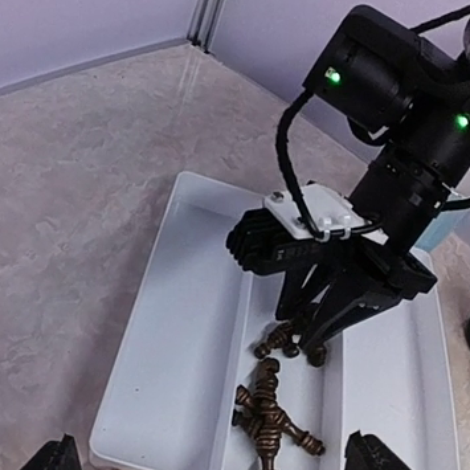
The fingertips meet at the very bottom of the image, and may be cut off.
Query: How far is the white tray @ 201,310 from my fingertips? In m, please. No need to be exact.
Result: 0.28 m
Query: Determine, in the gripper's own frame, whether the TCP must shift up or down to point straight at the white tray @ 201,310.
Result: down
